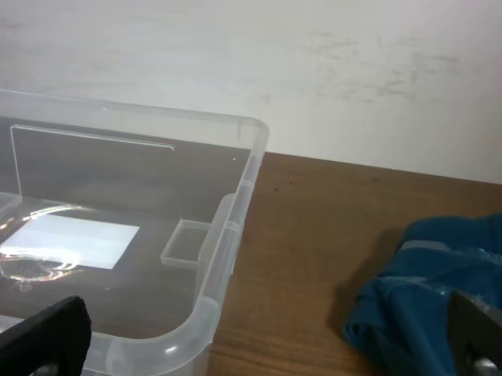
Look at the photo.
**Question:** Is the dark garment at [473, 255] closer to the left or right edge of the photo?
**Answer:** right

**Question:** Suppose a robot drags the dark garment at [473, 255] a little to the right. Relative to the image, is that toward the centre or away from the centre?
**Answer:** away from the centre

